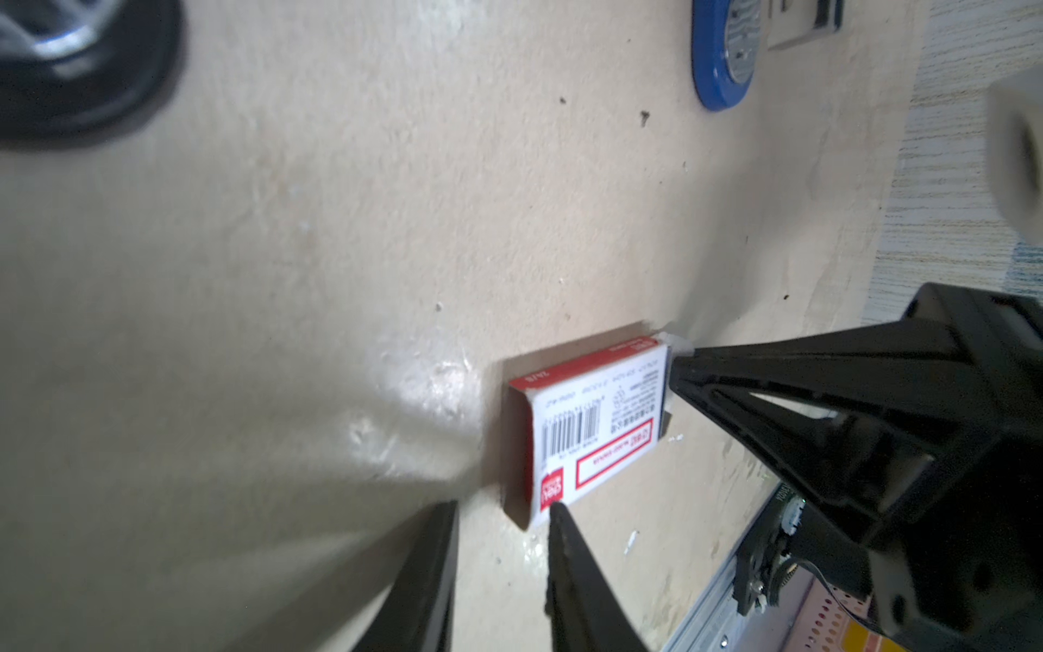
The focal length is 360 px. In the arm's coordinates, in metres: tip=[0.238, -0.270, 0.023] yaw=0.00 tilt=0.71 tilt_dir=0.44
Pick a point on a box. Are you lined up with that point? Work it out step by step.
Box: at (595, 399)
Spot straight below the gripper: (473, 502)
Offset right in the image ≈ 0.038 m
Offset up in the image ≈ 0.023 m
Image right, in the arm's axes = (cos(yaw), sin(yaw)) = (cos(0.00), sin(0.00)) = (1.000, 0.000)
Image up, in the arm's axes = (-sin(yaw), cos(yaw)) = (0.000, 1.000)
Move = offset right × image right + offset up × image up = 0.038 × (1.000, 0.000) + 0.023 × (0.000, 1.000) = (0.038, 0.023) m
New position = tip + move = (0.238, -0.270) + (0.038, 0.023) = (0.276, -0.247) m
Distance to move = √(0.038² + 0.023²) = 0.044 m
Lined up (within 0.02 m)? 0.044 ≥ 0.02, so no
